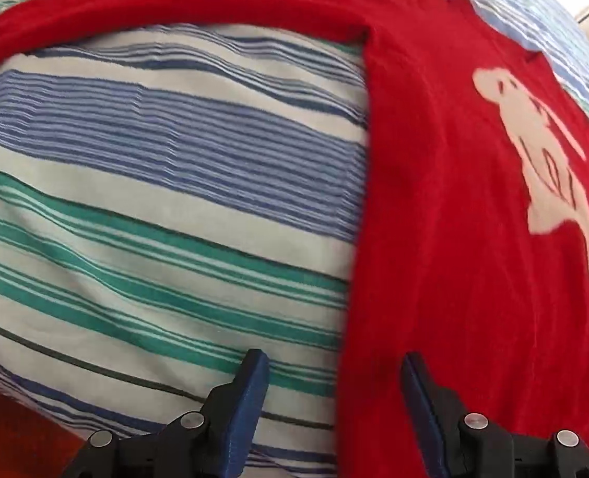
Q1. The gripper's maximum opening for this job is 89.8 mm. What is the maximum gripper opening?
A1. The maximum gripper opening is 89.8 mm.

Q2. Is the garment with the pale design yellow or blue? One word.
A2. Red

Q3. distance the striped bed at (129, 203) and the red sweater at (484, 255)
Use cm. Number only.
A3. 15.8

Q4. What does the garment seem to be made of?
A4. It seems to be made of soft fabric.

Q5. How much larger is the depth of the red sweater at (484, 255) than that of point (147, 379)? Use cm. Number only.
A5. 4.3

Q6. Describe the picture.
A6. A red garment with a pale design lies on a striped cloth, with dark gripper fingers at the bottom edge.

